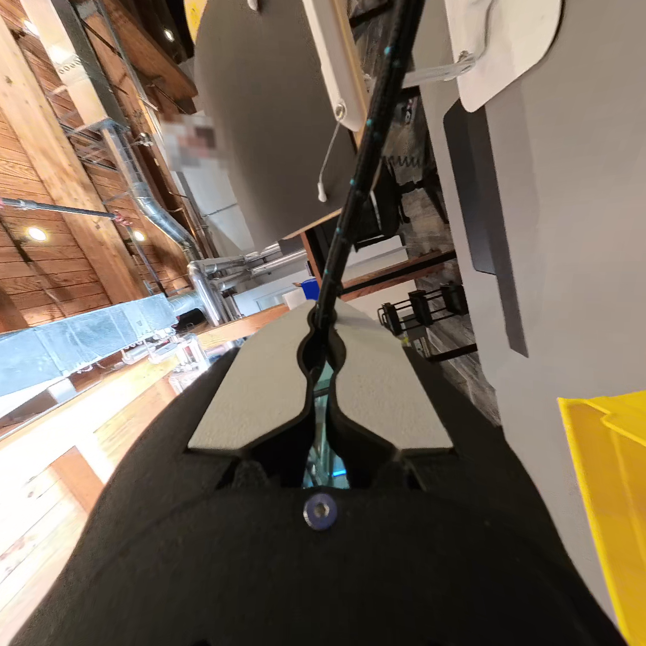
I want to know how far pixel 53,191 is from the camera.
It's 2674 mm away.
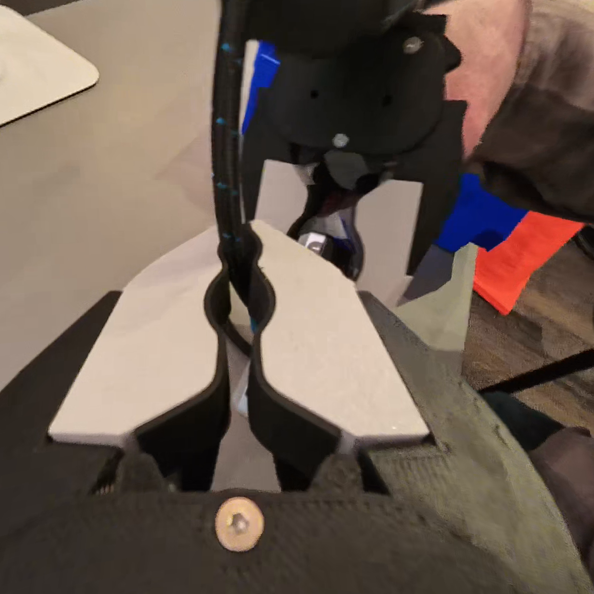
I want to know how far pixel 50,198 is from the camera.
It's 275 mm away.
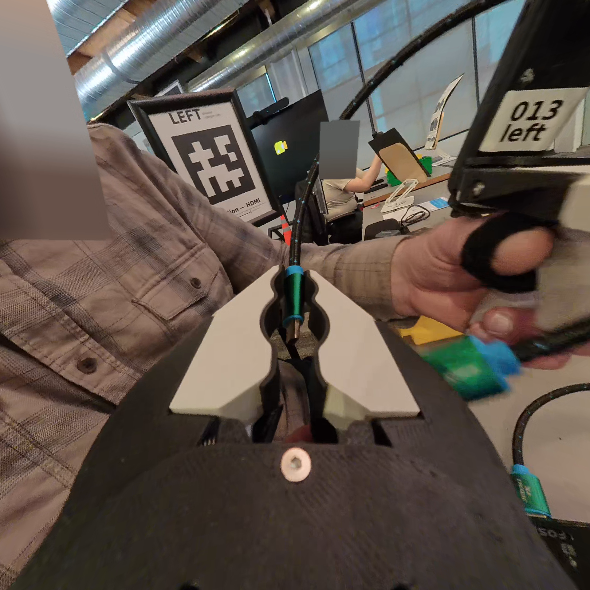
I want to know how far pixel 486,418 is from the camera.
It's 260 mm away.
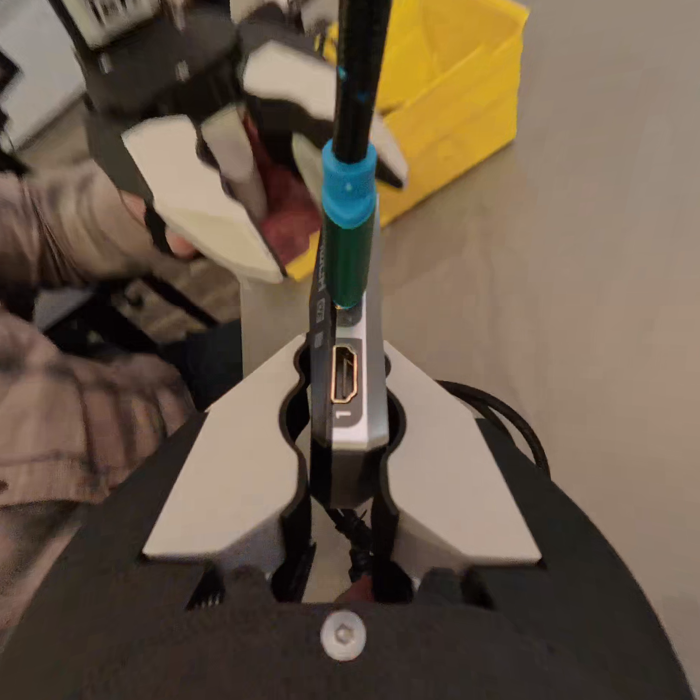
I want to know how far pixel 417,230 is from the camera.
It's 395 mm away.
